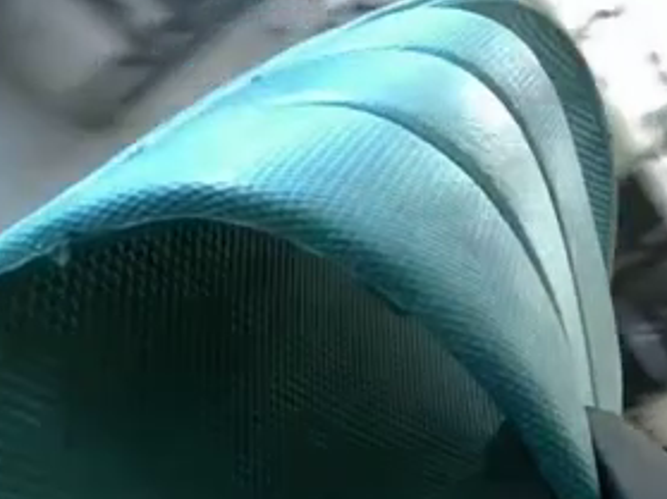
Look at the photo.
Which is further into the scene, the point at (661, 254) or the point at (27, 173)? the point at (661, 254)
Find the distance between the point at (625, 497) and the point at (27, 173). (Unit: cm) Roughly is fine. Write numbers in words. two hundred fifty-nine centimetres
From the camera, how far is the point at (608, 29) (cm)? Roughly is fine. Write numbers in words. four hundred nineteen centimetres
